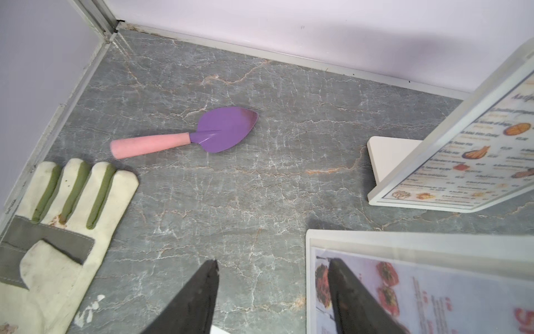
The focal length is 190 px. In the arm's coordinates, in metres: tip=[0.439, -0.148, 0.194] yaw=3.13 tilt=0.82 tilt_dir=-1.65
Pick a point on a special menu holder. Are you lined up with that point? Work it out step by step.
Special menu holder: pixel (468, 168)
Spot straight below the gripper: (260, 249)
Error right in the image ≈ 0.226 m
Error up in the image ≈ 0.082 m
Image right, in the arm's axes = (cos(yaw), sin(yaw)) = (cos(3.13), sin(3.13)) = (-1.000, 0.012)
Image up, in the arm's axes = (-sin(yaw), cos(yaw)) = (-0.012, -1.000)
Move = error right × image right + error up × image up = 0.226 × (-1.000, 0.012) + 0.082 × (-0.012, -1.000) = (-0.227, -0.079) m
New position = tip + move = (0.439, -0.148) + (-0.227, -0.079) = (0.212, -0.227) m
Length of the move = √((-0.227)² + (-0.079)²) = 0.240 m
Lined up (within 0.02 m)? 0.240 ≥ 0.02, so no
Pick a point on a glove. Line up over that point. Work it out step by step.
Glove: pixel (60, 230)
Spot straight below the gripper: (260, 249)
Error right in the image ≈ -0.273 m
Error up in the image ≈ 0.024 m
Image right, in the arm's axes = (cos(yaw), sin(yaw)) = (cos(3.13), sin(3.13)) = (-1.000, 0.012)
Image up, in the arm's axes = (-sin(yaw), cos(yaw)) = (-0.012, -1.000)
Move = error right × image right + error up × image up = -0.273 × (-1.000, 0.012) + 0.024 × (-0.012, -1.000) = (0.273, -0.027) m
New position = tip + move = (0.439, -0.148) + (0.273, -0.027) = (0.712, -0.175) m
Length of the move = √(0.273² + (-0.027)²) = 0.274 m
Lined up already (within 0.02 m)? 0.274 ≥ 0.02, so no
